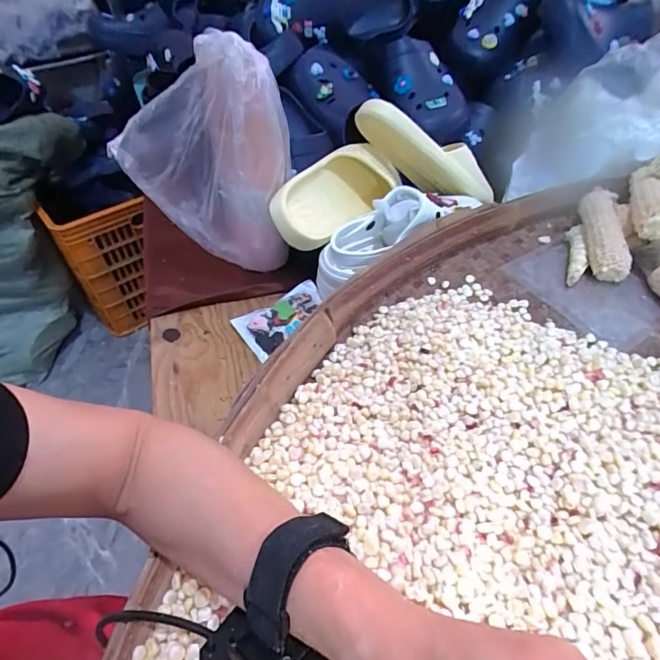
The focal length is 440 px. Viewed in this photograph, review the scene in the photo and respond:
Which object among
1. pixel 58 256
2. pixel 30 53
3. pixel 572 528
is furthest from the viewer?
pixel 30 53

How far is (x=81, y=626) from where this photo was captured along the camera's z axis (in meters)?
0.363

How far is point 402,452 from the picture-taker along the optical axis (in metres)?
0.368

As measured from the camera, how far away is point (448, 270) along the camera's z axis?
52.9 cm

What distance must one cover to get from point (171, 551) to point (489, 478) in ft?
0.781

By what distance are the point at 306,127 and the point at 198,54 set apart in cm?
19.2

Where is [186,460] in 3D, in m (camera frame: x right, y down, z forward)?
(-0.084, 0.076, 0.256)

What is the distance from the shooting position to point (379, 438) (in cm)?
37.8

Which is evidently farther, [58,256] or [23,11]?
[23,11]

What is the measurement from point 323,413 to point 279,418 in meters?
0.040

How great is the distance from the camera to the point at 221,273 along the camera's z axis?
58.4 centimetres

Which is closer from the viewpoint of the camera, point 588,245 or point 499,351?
point 499,351

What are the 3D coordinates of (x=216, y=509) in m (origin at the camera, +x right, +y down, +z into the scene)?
(-0.061, 0.097, 0.234)

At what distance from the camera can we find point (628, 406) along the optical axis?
0.393m

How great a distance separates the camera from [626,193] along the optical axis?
54.4 centimetres

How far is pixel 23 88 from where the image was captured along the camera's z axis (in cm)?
96.5

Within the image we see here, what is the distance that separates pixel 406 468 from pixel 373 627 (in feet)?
0.618

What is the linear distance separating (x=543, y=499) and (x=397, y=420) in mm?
127

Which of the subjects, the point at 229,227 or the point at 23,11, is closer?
the point at 229,227

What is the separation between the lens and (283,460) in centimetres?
35.4

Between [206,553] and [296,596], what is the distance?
0.204 ft

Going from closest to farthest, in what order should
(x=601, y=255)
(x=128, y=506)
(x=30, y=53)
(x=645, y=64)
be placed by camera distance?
(x=128, y=506) → (x=601, y=255) → (x=645, y=64) → (x=30, y=53)

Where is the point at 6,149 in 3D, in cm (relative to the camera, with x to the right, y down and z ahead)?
(-69.6, -38.8, 93.7)
